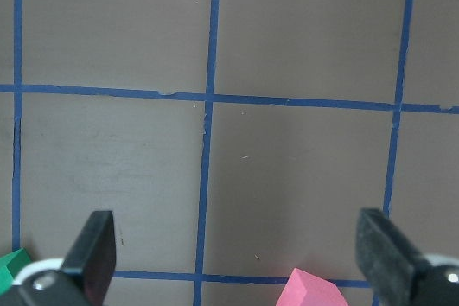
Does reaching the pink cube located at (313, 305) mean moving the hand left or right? right
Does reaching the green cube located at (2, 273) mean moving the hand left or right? left
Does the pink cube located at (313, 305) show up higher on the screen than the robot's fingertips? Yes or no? no
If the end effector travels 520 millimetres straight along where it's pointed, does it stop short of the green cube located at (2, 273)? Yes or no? no
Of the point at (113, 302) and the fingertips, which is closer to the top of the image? the fingertips
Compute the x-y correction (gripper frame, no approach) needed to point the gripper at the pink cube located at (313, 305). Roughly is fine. right: 11 centimetres / down: 24 centimetres
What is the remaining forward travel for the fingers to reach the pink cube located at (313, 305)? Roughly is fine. 27 centimetres
